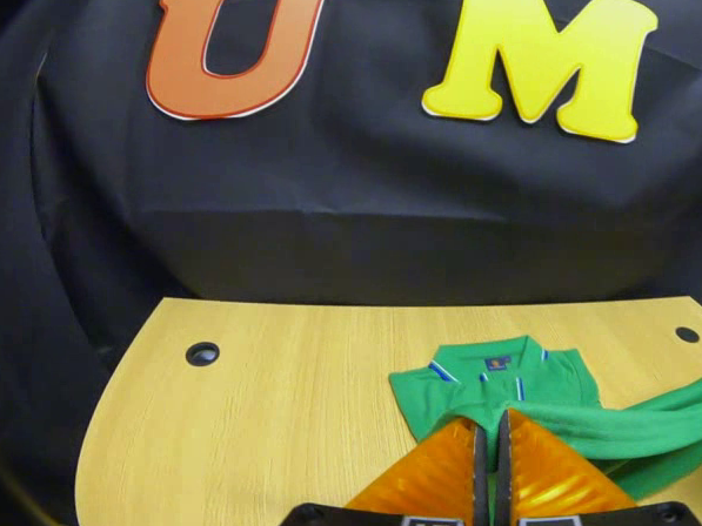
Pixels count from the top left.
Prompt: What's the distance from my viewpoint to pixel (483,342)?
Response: 18.2 in

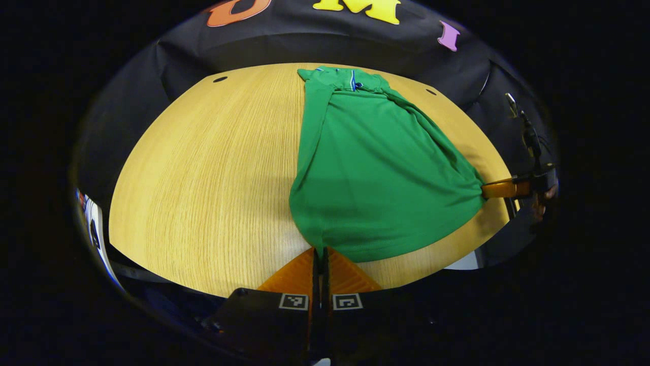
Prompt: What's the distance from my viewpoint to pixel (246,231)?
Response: 5.1 in

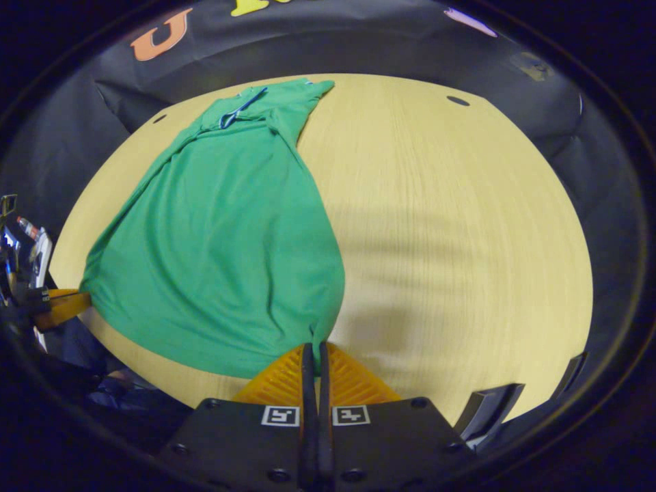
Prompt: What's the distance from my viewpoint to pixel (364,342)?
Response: 5.5 in

